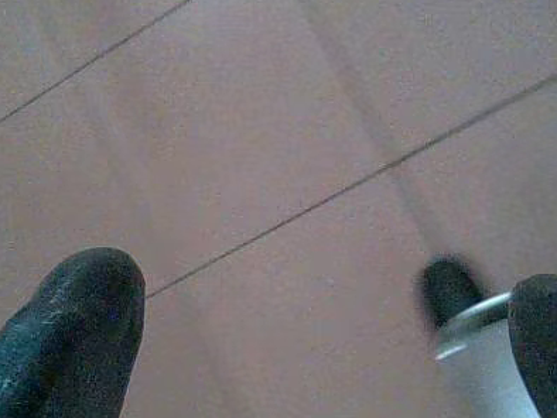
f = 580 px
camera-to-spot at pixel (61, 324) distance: 7.1 cm.
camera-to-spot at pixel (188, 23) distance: 71.4 cm.
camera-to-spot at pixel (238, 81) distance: 69.6 cm.
